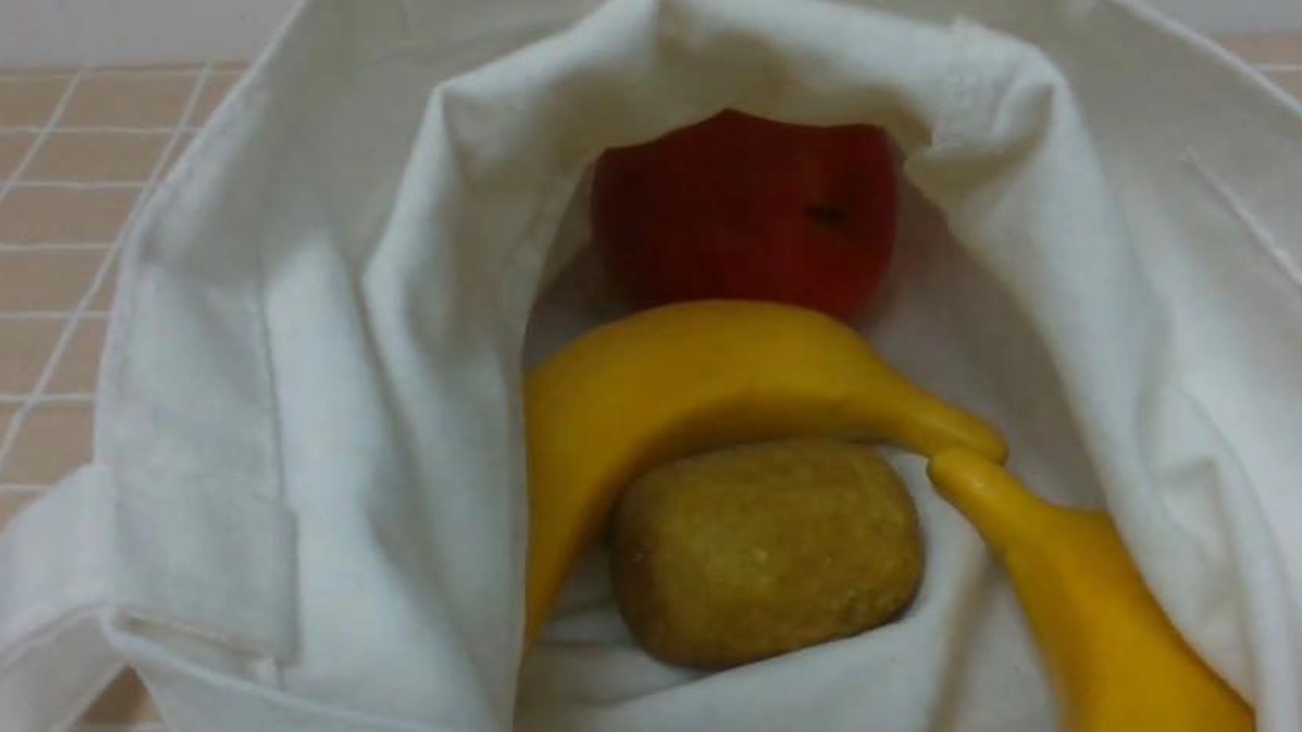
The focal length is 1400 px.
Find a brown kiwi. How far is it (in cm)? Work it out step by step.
Position in the image: (766, 554)
Endpoints: (610, 588), (914, 507)
Size in the image = sqrt((914 - 610)**2 + (588 - 507)**2) = 315 px
Real size ~ 6.8 cm
Depth = focal length * real size / size in the image = 1400 * 6.8 / 315 = 30.2 cm
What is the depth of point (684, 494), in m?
0.30
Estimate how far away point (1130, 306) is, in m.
0.26
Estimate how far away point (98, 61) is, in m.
0.61
